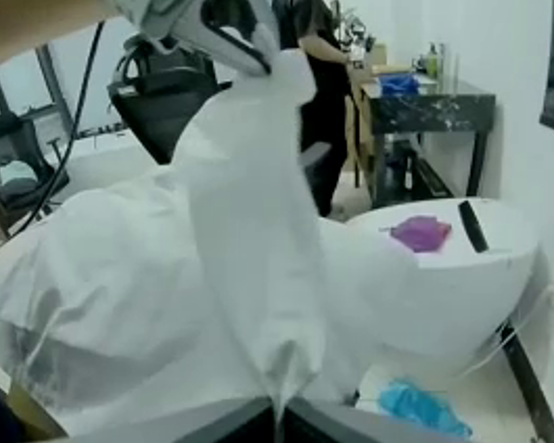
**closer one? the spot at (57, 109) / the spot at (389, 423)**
the spot at (389, 423)

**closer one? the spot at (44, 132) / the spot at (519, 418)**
the spot at (519, 418)

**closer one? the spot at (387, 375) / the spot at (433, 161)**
the spot at (387, 375)

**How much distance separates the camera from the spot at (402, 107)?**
about 1.125 meters

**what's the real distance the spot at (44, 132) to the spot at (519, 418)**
about 4.555 meters

